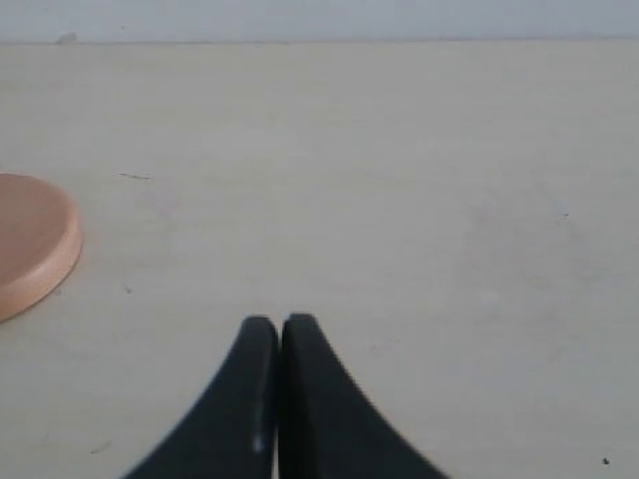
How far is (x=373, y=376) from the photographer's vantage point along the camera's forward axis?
1.121 ft

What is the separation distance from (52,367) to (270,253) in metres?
0.139

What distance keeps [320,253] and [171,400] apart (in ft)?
0.434

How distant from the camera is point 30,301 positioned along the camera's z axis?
367 millimetres

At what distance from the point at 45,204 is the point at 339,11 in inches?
14.37

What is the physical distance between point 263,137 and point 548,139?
0.724ft

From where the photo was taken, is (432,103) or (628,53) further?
(628,53)

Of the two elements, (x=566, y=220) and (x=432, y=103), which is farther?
(x=432, y=103)

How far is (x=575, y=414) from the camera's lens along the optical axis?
0.328m

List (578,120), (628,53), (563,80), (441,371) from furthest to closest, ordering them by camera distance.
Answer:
(628,53)
(563,80)
(578,120)
(441,371)

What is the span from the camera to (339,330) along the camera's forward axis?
0.365 metres

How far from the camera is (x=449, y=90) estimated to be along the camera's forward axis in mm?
589

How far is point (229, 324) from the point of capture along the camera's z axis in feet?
1.199

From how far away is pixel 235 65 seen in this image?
0.625m

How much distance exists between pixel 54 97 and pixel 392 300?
0.366 meters

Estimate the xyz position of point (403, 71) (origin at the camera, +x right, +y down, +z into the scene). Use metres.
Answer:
(0.078, -0.157, 0.618)

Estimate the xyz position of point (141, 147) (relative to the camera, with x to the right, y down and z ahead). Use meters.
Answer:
(-0.137, -0.071, 0.507)

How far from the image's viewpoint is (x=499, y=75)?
2.008 ft

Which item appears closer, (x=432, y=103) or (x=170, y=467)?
(x=170, y=467)

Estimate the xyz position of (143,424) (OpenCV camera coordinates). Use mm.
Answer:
(-82, 85, 317)

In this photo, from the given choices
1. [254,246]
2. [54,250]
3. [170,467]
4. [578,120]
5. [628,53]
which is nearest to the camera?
[170,467]

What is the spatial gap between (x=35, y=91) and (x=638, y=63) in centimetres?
55.4

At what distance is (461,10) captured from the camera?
0.652 metres
